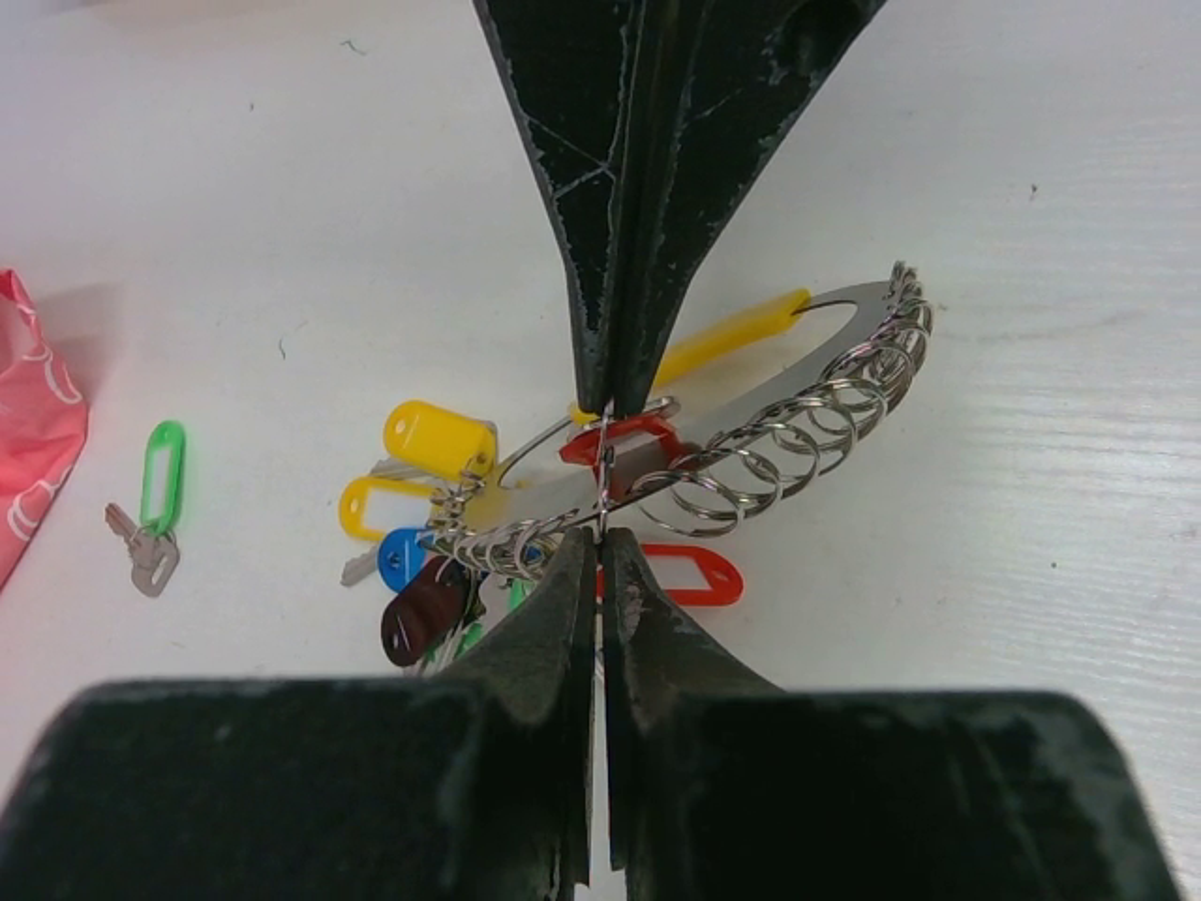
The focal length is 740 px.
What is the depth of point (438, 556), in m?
0.232
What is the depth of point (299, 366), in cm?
28.7
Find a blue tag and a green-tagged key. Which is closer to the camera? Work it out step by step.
Blue tag: pixel (402, 554), depth ≈ 25.1 cm
Green-tagged key: pixel (164, 449), depth ≈ 30.2 cm
Compare the depths: 25.1 < 30.2
Closer: blue tag
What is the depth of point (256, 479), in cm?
28.3
